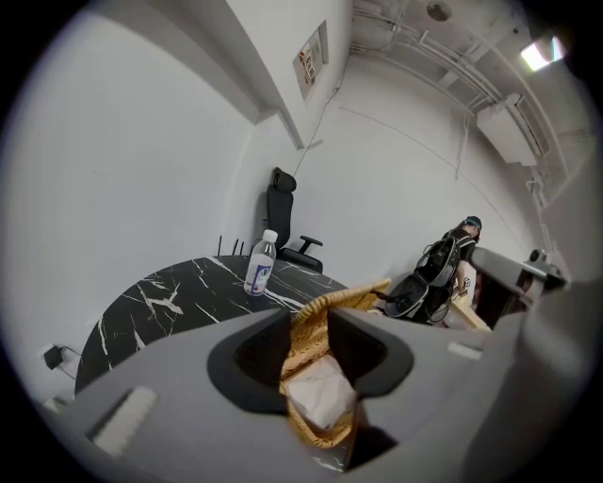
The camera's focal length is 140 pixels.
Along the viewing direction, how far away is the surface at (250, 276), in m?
0.338 m
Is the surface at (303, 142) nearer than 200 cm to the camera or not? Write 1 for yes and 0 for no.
1
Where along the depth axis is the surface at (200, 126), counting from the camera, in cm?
40.6 cm
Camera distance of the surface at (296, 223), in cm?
156.7 cm
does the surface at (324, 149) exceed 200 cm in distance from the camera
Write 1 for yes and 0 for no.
0
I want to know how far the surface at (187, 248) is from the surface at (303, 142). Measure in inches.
49.8 in
